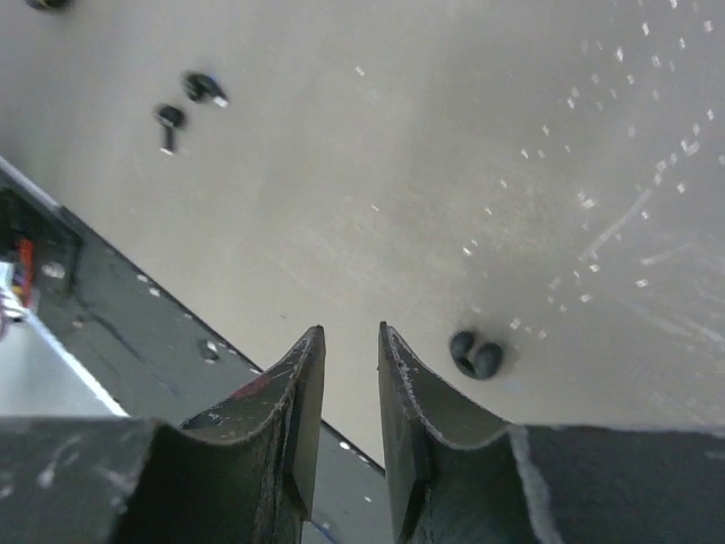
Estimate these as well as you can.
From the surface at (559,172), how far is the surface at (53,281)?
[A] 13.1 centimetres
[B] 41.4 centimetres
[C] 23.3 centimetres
B

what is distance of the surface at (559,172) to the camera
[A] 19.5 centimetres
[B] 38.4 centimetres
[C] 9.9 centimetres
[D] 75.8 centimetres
A

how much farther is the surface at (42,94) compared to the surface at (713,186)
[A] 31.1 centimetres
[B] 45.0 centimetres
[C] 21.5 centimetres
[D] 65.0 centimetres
C

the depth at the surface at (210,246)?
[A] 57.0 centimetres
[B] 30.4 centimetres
B

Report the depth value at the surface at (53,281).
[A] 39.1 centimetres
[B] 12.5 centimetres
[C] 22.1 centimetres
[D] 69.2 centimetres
A

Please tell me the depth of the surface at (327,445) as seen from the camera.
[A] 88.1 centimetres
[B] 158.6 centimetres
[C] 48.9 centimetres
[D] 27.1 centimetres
D

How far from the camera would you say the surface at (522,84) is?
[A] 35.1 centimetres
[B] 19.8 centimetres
B

